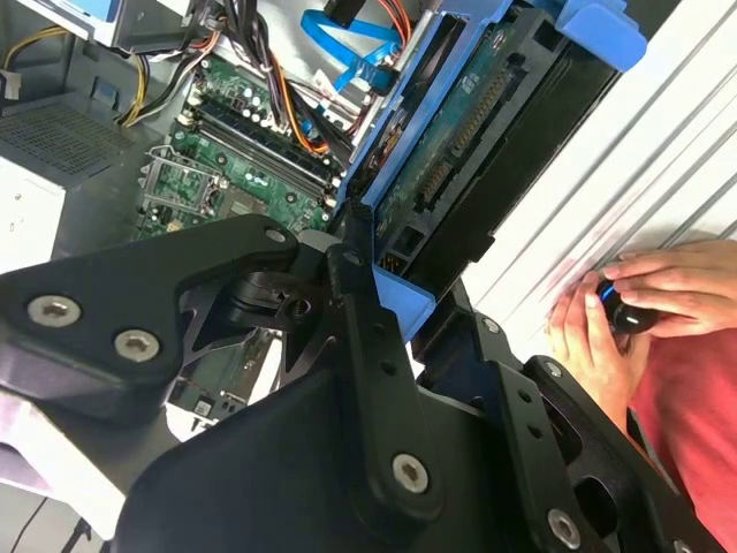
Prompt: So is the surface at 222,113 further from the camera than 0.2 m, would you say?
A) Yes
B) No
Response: A)

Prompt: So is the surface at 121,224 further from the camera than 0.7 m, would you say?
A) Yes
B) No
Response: B)

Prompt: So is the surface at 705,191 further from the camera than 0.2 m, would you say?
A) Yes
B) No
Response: A)

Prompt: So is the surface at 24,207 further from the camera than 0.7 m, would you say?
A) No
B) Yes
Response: A)

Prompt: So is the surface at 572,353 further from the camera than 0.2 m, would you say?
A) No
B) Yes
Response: B)

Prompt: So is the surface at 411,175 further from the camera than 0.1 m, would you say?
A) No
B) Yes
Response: B)

